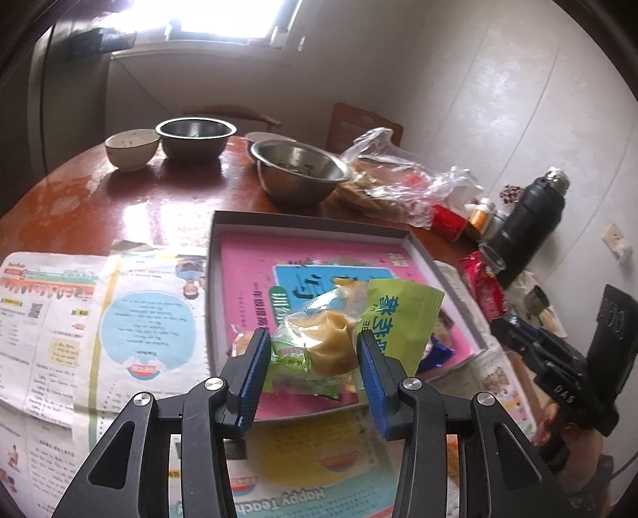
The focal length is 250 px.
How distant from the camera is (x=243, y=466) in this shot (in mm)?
128

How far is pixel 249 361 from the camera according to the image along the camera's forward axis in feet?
0.290

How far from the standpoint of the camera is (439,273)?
1.111 feet

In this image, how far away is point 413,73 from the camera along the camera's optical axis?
41.20 inches

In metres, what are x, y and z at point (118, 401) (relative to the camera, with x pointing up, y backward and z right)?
(-0.107, -0.122, -0.154)

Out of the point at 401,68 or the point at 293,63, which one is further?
the point at 401,68

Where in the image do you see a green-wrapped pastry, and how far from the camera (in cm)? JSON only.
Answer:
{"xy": [321, 342], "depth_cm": 10.6}

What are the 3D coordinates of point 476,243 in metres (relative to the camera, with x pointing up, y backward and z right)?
(0.047, -0.582, 0.422)

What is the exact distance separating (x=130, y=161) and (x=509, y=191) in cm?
97.0

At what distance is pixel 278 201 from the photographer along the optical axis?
1.333 ft

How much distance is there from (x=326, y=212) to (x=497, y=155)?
2.715ft

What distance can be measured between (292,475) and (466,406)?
149 mm

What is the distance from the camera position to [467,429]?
0.184 feet

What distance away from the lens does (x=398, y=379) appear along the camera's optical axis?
7.9 centimetres

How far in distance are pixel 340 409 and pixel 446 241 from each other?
48.5cm

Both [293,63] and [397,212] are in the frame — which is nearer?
[397,212]

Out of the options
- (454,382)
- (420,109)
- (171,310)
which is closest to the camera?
(171,310)

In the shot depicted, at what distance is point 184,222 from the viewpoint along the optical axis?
0.971ft
